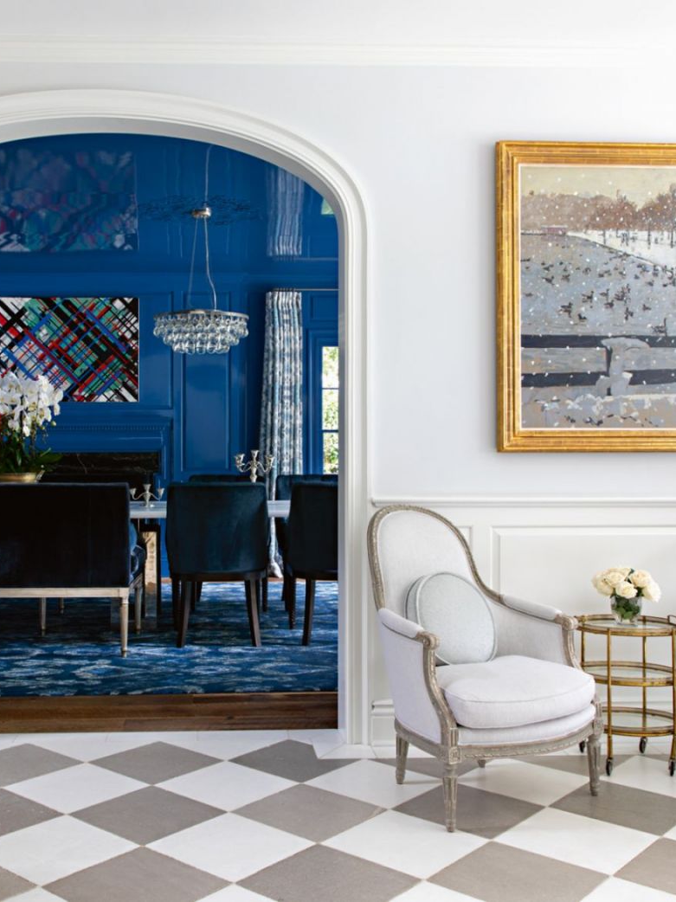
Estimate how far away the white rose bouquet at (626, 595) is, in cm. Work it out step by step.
Edge pixels: (604, 570), (638, 619)
Real size ≈ 20.2 cm
Apparent size = √((638 - 604)² + (619 - 570)²) = 60 px
Focal length ≈ 970 px
Distance from the camera = focal length · real size / apparent size = 970 · 20.2 / 60 = 326.6 cm
